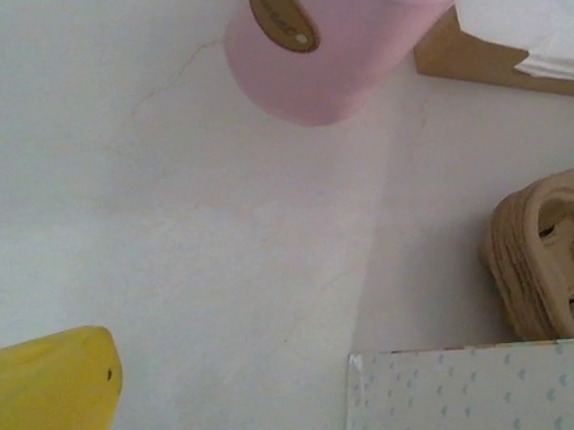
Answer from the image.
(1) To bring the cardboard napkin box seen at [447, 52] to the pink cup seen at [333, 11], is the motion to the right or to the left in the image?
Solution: left
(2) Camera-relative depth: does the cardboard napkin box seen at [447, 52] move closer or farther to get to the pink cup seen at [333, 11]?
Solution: closer
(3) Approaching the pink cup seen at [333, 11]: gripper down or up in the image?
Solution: up
